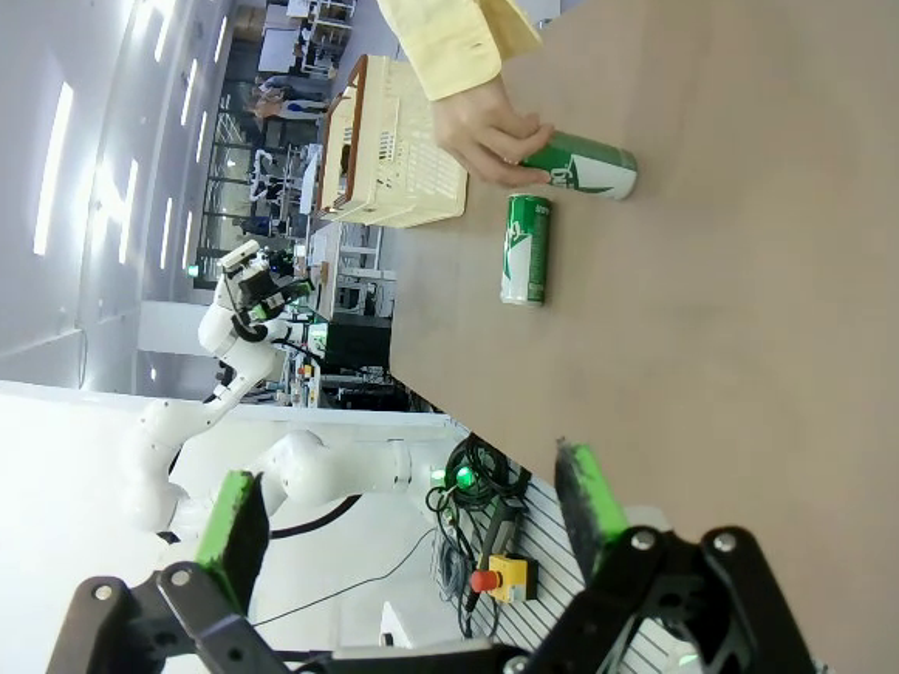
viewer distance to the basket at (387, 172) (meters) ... 0.882
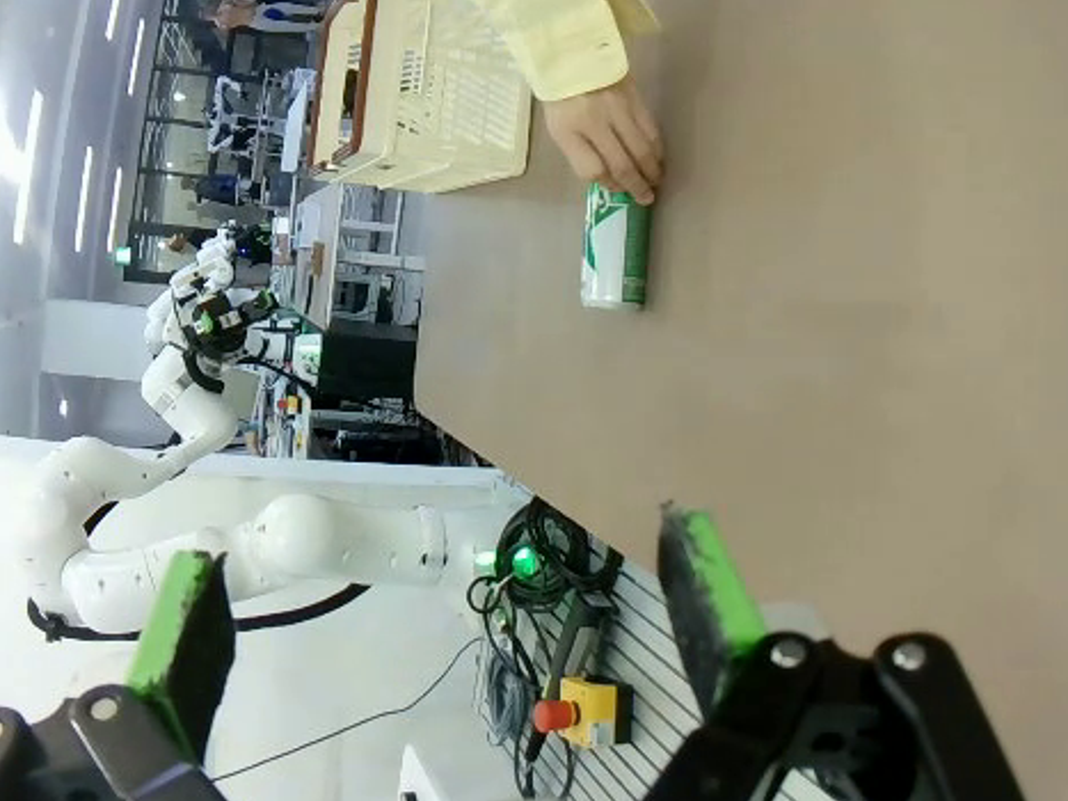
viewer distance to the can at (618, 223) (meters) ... 0.661
